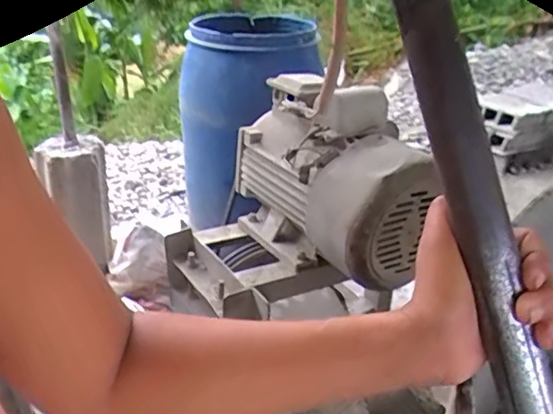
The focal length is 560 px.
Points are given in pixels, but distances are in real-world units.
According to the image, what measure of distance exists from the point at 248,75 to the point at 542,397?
4.459 feet

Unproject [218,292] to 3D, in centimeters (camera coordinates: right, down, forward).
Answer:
(-10.4, 15.4, 100.7)

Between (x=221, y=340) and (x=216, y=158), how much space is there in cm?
127.7

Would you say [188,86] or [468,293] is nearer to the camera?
[468,293]

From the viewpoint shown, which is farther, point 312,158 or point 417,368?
point 312,158

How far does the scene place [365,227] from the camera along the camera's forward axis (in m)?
0.89

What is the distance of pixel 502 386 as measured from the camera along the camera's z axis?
13.14 inches

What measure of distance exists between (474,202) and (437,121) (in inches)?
2.10

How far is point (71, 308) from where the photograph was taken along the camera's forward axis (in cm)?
34.2

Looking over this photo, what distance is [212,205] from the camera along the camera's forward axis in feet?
5.47

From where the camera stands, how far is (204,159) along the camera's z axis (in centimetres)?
168.7

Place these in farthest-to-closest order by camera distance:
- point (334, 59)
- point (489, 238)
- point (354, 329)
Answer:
point (334, 59), point (354, 329), point (489, 238)

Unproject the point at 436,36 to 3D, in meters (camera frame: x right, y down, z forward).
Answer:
(0.094, -0.100, 0.328)

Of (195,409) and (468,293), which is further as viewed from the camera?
(195,409)

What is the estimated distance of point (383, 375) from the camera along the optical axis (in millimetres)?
343

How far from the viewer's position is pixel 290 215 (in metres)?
1.03

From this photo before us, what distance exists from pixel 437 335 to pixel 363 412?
33.68 inches

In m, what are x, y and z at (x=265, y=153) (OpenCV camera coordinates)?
(-0.021, -0.102, 1.068)

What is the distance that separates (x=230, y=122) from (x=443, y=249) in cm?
129.5

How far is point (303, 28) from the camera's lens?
1.73 m

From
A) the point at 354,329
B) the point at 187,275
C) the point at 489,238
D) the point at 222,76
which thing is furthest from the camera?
the point at 222,76

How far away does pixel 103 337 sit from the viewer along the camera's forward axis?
14.15 inches

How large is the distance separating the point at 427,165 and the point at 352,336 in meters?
0.51
